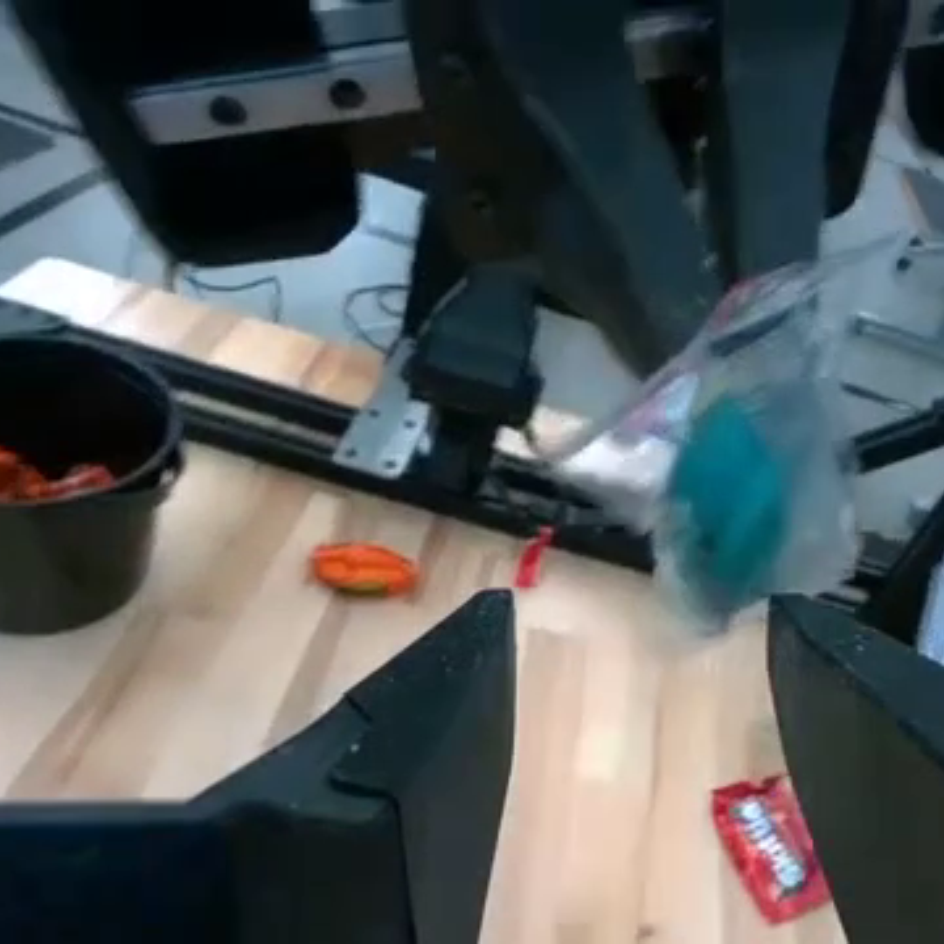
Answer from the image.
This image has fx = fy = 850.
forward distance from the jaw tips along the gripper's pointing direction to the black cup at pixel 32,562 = 11.4 inches
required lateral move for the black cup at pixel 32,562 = left
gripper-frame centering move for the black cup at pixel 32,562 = left 11.1 inches, down 5.1 inches
